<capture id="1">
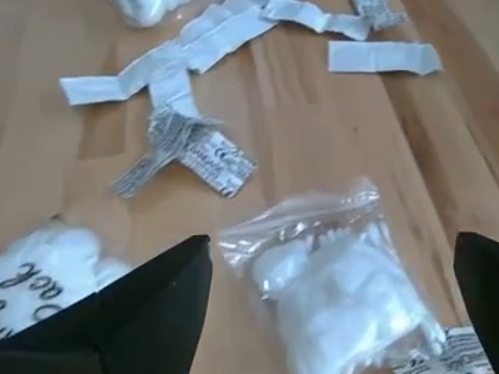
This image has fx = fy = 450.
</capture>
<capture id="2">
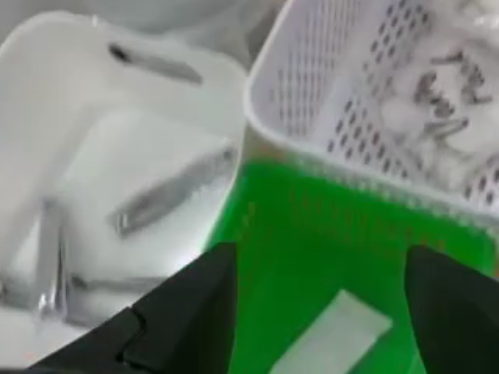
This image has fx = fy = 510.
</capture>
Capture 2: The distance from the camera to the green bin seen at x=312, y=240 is 270 millimetres.
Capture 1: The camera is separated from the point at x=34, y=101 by 331 millimetres.
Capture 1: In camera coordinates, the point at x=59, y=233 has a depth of 240 millimetres.
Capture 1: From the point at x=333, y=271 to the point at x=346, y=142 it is 100 millimetres.
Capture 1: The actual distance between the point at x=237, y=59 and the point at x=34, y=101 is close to 148 millimetres.
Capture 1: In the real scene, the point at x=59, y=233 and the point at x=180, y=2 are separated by 221 millimetres, point to point.
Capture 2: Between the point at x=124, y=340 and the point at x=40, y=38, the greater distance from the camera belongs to the point at x=40, y=38.
